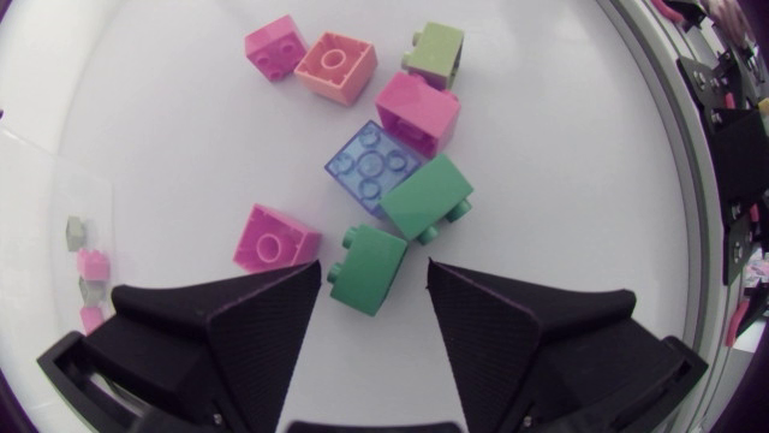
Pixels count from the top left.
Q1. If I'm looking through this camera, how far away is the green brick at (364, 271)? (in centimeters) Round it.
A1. Estimated at 10 cm.

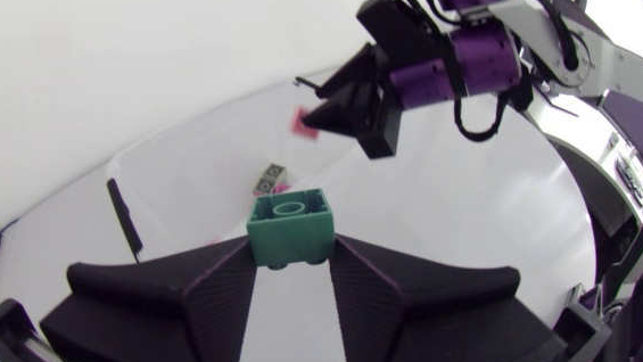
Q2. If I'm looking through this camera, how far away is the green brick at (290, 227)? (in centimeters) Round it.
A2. Estimated at 9 cm.

